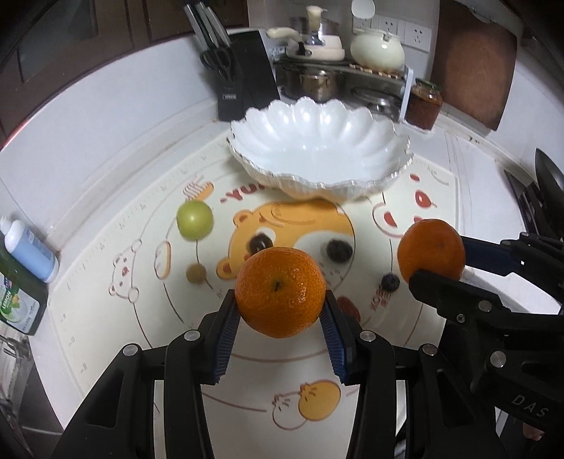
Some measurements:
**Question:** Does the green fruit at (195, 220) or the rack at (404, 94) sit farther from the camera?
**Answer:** rack

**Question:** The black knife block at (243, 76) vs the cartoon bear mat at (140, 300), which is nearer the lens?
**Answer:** cartoon bear mat

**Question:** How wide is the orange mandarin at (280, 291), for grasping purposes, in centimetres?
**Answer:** 4.4

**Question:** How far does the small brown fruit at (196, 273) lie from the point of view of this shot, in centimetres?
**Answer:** 22.2

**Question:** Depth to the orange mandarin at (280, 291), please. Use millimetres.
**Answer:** 93

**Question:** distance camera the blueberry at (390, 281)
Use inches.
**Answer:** 8.1

